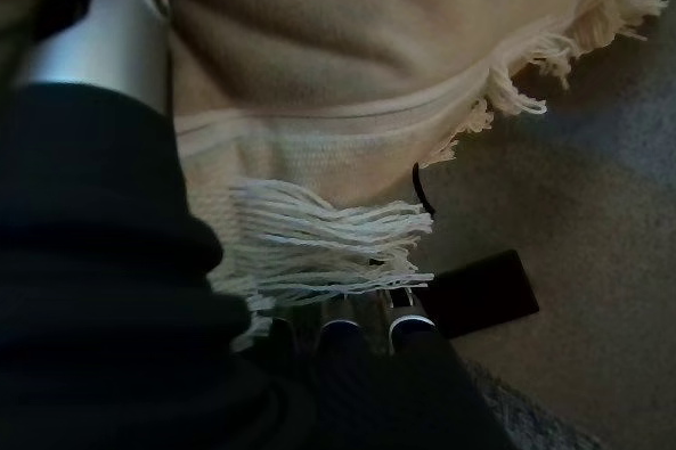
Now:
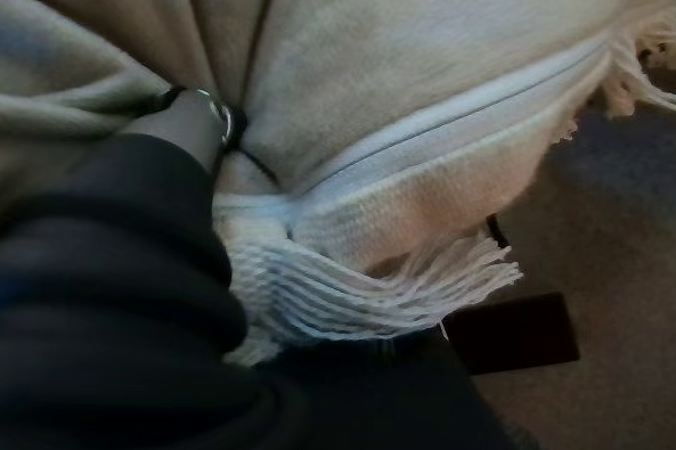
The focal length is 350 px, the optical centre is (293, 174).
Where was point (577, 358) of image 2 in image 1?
[537, 310]
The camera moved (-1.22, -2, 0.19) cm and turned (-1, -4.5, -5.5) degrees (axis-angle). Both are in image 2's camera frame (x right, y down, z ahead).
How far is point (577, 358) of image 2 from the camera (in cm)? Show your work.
Same point in image 1: (537, 310)
Lens distortion: too large to triangulate
Depth by eye ≈ 33.4 cm
